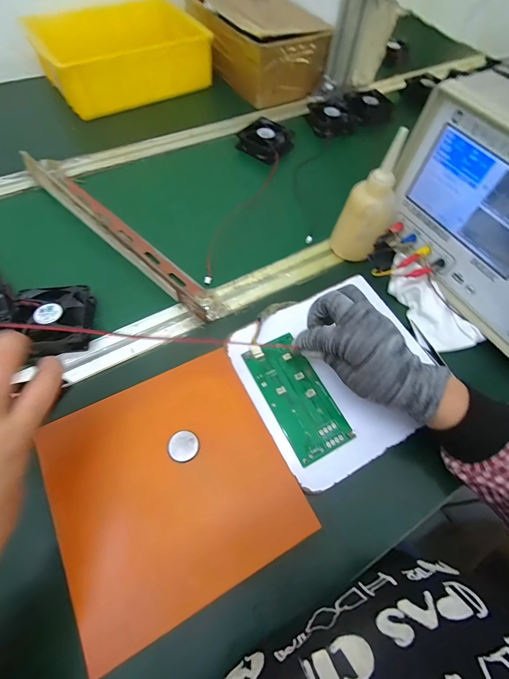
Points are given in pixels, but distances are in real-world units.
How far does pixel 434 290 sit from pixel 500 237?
87 millimetres

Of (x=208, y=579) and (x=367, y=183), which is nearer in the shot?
(x=208, y=579)

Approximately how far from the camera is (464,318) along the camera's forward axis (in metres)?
0.405

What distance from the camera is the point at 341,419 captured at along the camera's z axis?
0.334 meters

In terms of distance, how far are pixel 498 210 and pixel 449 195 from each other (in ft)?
0.181

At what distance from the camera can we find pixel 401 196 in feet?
1.369

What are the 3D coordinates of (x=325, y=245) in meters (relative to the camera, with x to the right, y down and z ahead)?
(0.104, -0.137, 0.463)

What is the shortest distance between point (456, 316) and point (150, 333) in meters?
0.385

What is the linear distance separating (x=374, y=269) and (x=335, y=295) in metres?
0.154

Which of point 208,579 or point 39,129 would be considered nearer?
point 208,579

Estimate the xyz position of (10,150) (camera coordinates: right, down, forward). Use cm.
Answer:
(-42.1, -32.6, 54.9)

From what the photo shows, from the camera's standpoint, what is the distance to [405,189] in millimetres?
408

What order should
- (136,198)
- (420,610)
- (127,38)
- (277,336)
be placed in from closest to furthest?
(420,610), (277,336), (136,198), (127,38)

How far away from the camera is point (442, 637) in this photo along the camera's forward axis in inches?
7.49

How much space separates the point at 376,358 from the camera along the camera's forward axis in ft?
0.914

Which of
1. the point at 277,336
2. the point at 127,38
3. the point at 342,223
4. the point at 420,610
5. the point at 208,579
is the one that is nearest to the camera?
the point at 420,610

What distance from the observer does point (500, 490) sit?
0.285 meters

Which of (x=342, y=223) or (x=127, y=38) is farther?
(x=127, y=38)

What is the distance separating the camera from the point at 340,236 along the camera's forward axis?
1.450 ft

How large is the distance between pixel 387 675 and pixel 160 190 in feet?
1.999

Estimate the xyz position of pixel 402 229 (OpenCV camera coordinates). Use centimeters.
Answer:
(20.4, -15.1, 43.6)

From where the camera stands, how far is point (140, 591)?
0.827 ft

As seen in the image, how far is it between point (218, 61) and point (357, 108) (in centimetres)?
29.5
